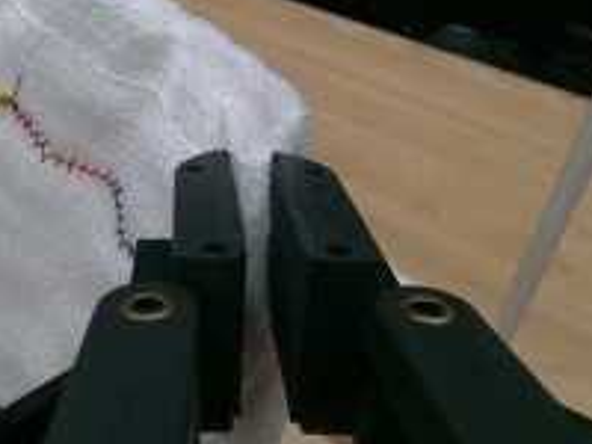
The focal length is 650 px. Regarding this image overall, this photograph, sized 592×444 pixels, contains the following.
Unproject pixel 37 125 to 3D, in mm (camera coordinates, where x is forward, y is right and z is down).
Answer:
(131, -55, -21)

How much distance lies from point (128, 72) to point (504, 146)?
1.098ft

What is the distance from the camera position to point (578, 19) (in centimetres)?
201.7

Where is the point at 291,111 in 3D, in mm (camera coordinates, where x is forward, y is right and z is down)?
(122, -1, -21)

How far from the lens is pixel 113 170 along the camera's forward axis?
12.2 centimetres

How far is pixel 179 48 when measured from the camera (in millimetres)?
125

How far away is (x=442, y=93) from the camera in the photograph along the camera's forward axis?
18.18 inches

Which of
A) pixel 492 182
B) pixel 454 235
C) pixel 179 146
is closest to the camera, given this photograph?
pixel 179 146

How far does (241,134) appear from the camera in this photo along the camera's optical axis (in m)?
0.116

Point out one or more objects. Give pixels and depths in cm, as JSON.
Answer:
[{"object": "towel", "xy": [16, 128], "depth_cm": 13.5}]

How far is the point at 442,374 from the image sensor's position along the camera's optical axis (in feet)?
0.209

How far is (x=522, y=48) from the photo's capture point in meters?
1.661

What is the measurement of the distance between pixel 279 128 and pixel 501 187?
293mm

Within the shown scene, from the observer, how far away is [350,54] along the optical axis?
0.495 metres

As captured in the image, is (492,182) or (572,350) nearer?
(572,350)

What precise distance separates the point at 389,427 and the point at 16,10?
0.382ft

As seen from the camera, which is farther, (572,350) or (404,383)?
(572,350)
